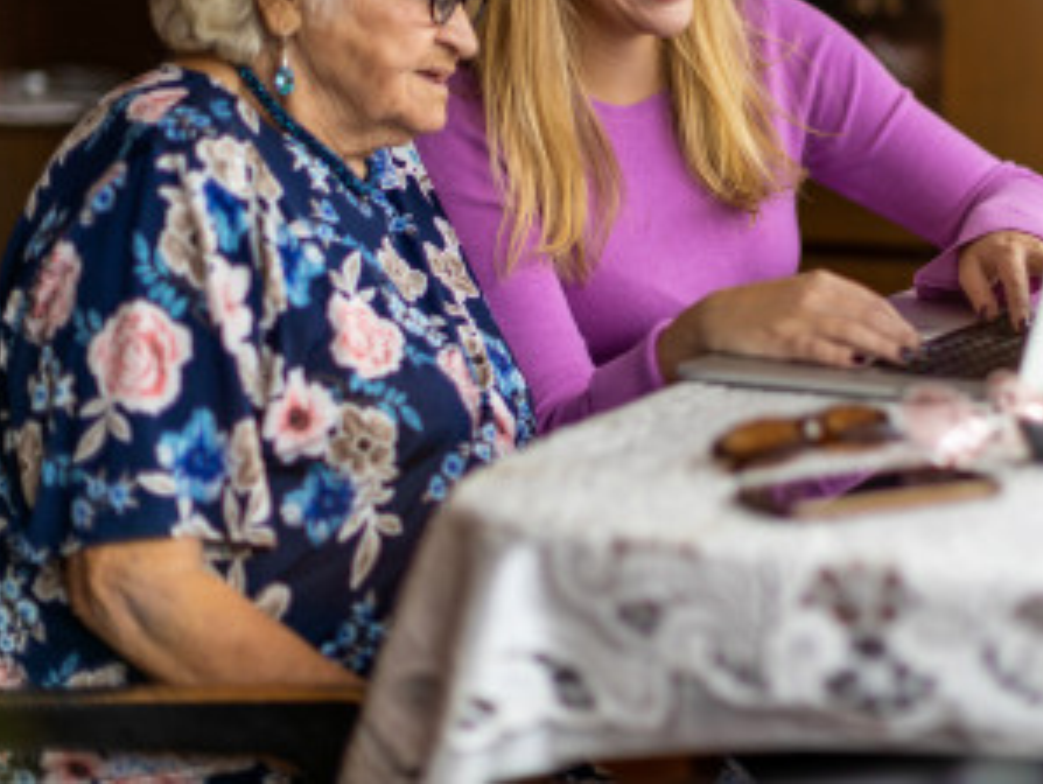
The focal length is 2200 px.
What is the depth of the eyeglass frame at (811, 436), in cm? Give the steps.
Edge pixels: (710, 451), (888, 416)
Actual size ≈ 11.7 cm
Size in the image = √((888 - 710)² + (451 - 416)²) = 181 px
Depth = focal length · actual size / size in the image = 2200 · 11.7 / 181 = 142.2 cm
